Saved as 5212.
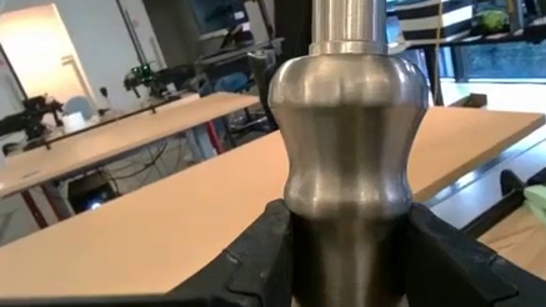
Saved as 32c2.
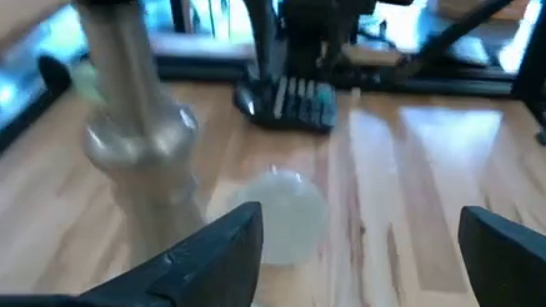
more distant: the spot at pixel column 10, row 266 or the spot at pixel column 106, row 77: the spot at pixel column 10, row 266
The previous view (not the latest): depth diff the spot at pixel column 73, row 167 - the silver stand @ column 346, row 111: 2.1 m
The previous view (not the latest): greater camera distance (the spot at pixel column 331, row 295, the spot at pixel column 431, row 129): the spot at pixel column 431, row 129
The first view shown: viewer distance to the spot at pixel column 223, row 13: 3.8 m
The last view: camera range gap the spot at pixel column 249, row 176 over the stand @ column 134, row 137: 0.4 m
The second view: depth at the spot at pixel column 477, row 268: 0.1 m
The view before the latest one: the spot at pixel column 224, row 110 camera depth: 2.5 m
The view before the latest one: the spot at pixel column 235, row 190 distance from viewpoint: 1.0 m
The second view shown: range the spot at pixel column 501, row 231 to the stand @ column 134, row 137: 0.1 m
